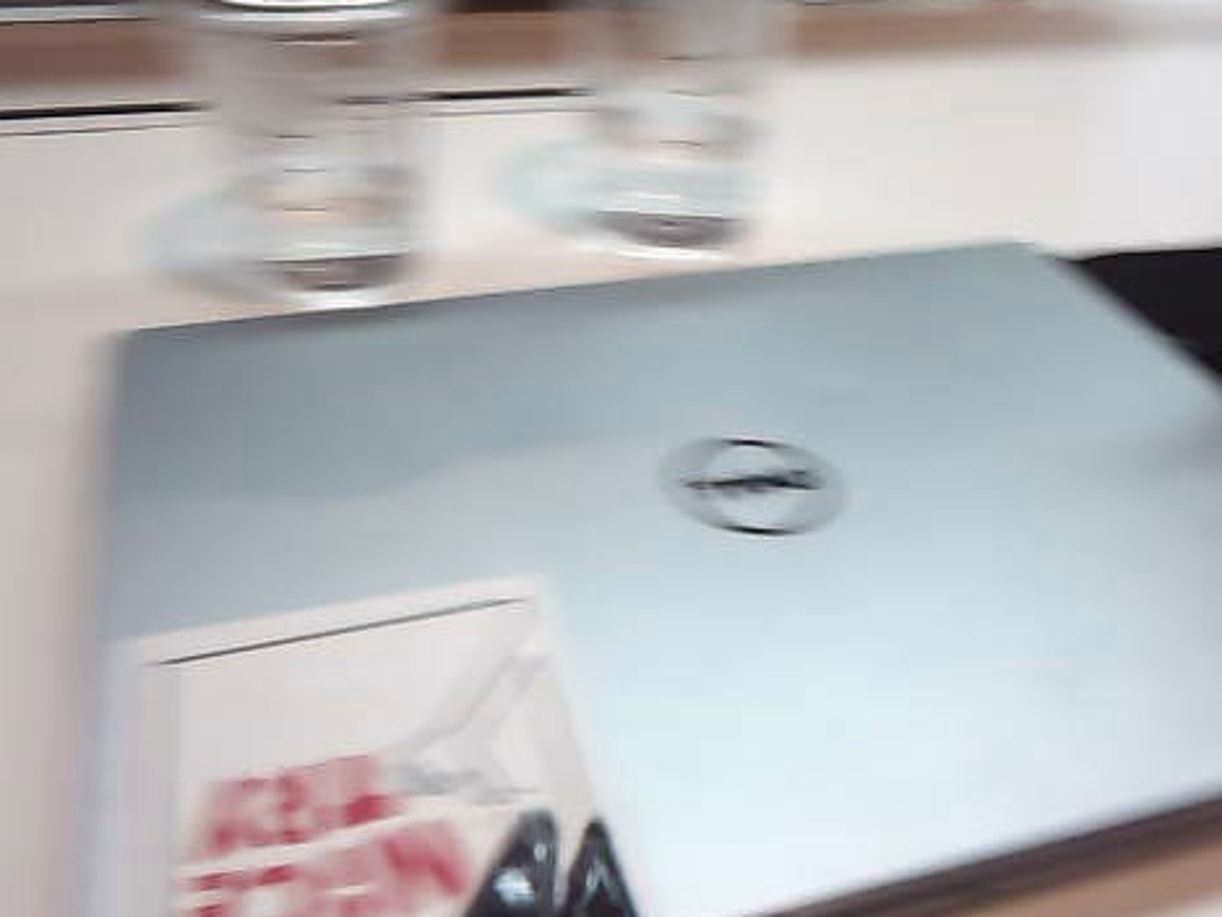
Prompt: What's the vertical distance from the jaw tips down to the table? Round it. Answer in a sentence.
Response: To bring its tips level with the table, the hand must descend 5 inches.

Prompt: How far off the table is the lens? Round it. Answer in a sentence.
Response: The lens's height over the table is 9 inches.

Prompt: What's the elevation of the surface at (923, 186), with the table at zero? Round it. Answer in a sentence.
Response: The surface at (923, 186) is 0 inches above the table.

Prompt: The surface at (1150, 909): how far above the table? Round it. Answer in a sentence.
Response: Relative to the table, the height of the surface at (1150, 909) is 0 inches.

